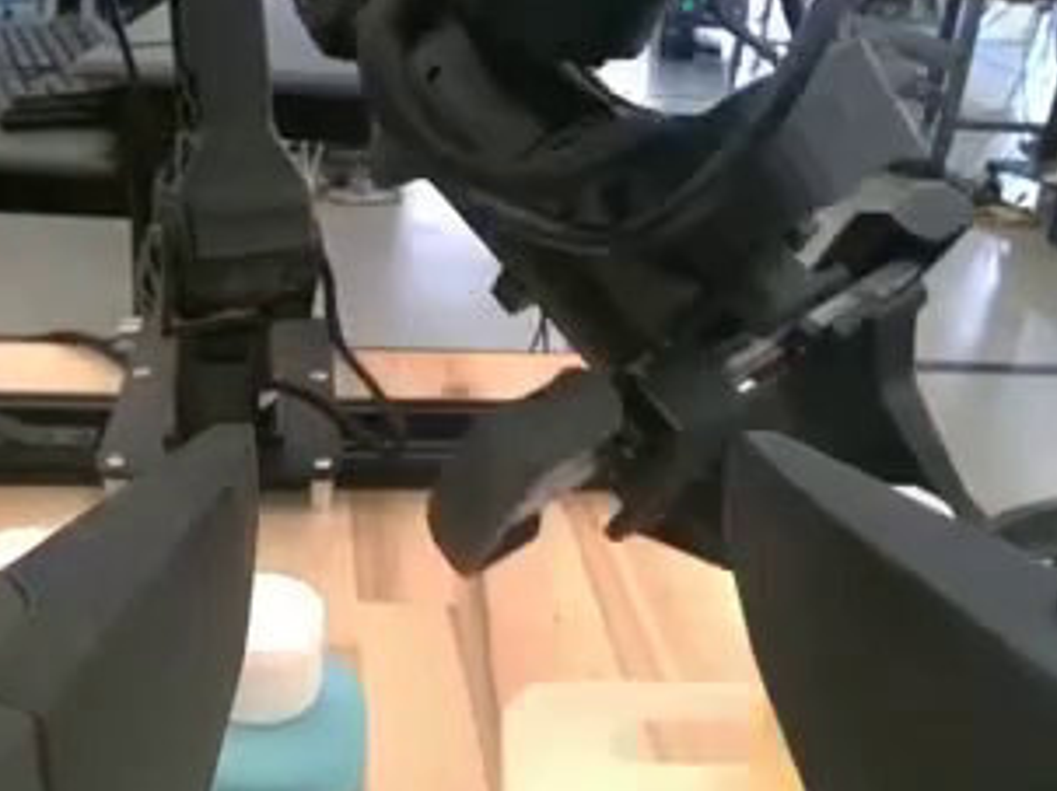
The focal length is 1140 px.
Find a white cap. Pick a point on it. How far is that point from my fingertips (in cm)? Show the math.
Where the fingertips would meet: at (513, 531), depth ≈ 10.9 cm
White cap: at (285, 652), depth ≈ 24.8 cm
Forward = object depth − fingertip depth = 24.8 − 10.9 = 13.9 cm
Right of the fingertips ≈ -3.6 cm
Down from the fingertips ≈ 5.0 cm
Total distance = √(forward² + right² + down²) = √(13.9² + (-3.6)² + 5.0²) = 15.2 cm
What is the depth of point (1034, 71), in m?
4.529
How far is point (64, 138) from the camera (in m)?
1.022
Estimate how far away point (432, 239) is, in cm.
383.9
